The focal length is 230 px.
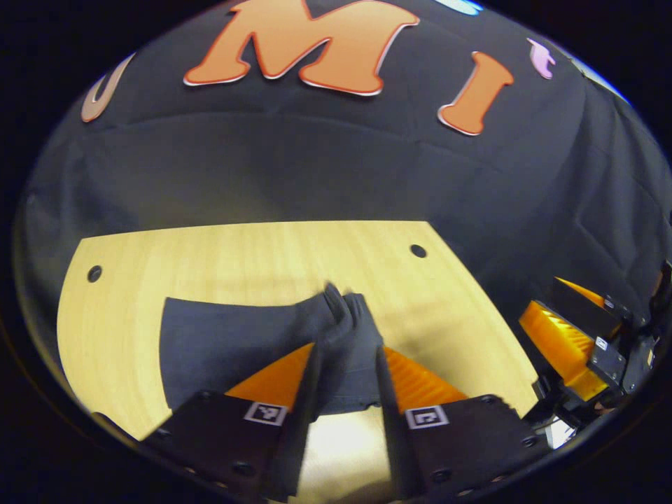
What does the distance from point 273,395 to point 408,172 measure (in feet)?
1.936

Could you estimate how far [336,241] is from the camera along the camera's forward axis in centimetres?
55.3

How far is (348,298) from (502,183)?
589 mm

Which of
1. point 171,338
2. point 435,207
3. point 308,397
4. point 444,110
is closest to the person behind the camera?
point 308,397

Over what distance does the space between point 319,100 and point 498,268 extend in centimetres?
96.3

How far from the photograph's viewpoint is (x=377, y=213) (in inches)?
24.91

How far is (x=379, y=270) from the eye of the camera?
0.514m

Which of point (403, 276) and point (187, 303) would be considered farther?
point (403, 276)

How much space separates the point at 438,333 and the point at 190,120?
0.705m

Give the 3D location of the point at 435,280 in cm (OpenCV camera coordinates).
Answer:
(25.5, 8.3, 53.4)

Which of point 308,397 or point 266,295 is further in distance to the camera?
point 266,295

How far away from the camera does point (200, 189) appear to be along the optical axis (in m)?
0.415

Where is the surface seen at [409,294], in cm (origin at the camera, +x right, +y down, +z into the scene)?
(16.5, 10.9, 47.9)

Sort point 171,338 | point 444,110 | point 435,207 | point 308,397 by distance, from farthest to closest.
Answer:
point 435,207, point 444,110, point 171,338, point 308,397

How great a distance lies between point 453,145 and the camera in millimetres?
456

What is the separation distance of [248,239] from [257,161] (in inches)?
7.84

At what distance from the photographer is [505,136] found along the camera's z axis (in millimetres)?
377

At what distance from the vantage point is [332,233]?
1.884 feet

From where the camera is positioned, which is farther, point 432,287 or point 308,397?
point 432,287

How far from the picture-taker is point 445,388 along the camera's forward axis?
8.0 cm

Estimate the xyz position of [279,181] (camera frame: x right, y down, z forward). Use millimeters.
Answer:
(-127, -178, 467)

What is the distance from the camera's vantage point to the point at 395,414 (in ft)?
0.218

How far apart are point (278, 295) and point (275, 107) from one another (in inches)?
15.91
